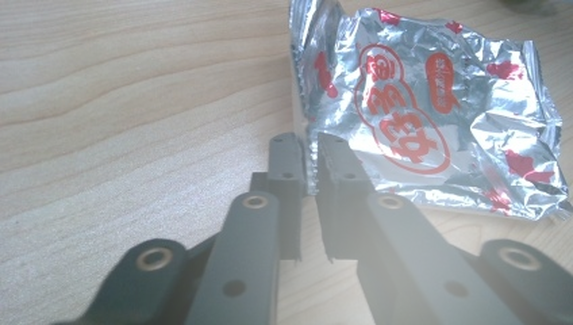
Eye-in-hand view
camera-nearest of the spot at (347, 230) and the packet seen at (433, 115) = spot at (347, 230)
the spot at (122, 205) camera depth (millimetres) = 91
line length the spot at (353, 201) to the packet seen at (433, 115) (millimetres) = 73
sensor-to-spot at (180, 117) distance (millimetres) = 109
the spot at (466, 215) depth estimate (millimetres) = 119
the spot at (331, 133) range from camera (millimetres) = 112
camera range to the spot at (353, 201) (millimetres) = 76
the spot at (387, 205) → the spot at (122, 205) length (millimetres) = 78
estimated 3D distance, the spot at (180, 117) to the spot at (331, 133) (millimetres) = 57
